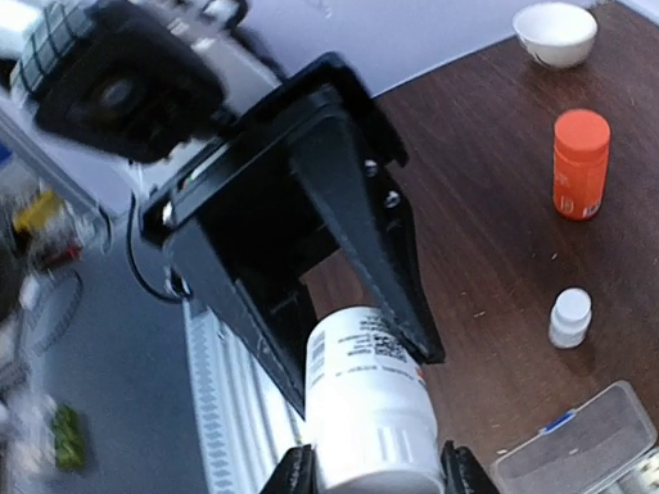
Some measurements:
Horizontally in the image, which side of the gripper is the orange bottle @ column 581, row 128 on? Answer: right
Does the white cap @ column 569, row 320 need to be pushed right or left to be horizontally centred in the photo? Answer: left
Relative to where the orange bottle @ column 581, row 128 is in the frame, is the white bottle @ column 370, row 413 up or down? Answer: down
For the white bottle @ column 370, row 413 to reach the white cap @ column 569, row 320, which depth direction relative to the camera is needed: farther or closer? Answer: farther
In the image, should the orange bottle @ column 581, row 128 move up or down to reach the white cap @ column 569, row 320? Answer: down
